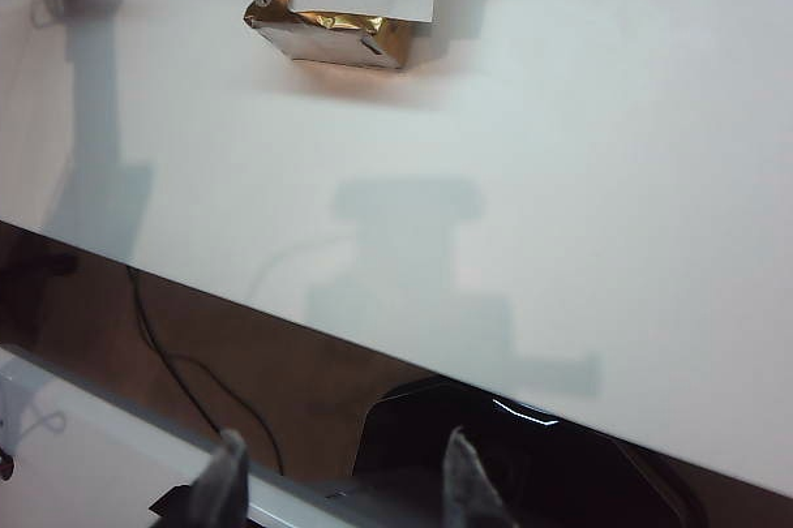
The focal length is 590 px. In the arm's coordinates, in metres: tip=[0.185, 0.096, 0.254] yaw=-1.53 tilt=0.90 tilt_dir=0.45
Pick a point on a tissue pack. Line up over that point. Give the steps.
Tissue pack: pixel (314, 35)
Going straight down, the gripper lands at: (605, 396)
Offset right in the image: about -0.152 m
Offset up in the image: about 0.211 m
Image right, in the arm's axes = (cos(yaw), sin(yaw)) = (cos(-1.53), sin(-1.53)) = (0.041, -0.999)
Image up, in the arm's axes = (-sin(yaw), cos(yaw)) = (0.999, 0.041)
Move = offset right * image right + offset up * image up = -0.152 * (0.041, -0.999) + 0.211 * (0.999, 0.041) = (0.205, 0.160) m
New position = tip + move = (0.185, 0.096) + (0.205, 0.160) = (0.390, 0.256) m
Length of the move = sqrt(0.205^2 + 0.160^2) = 0.260 m
Lined up before the move (within 0.02 m)? 0.260 >= 0.02, so no
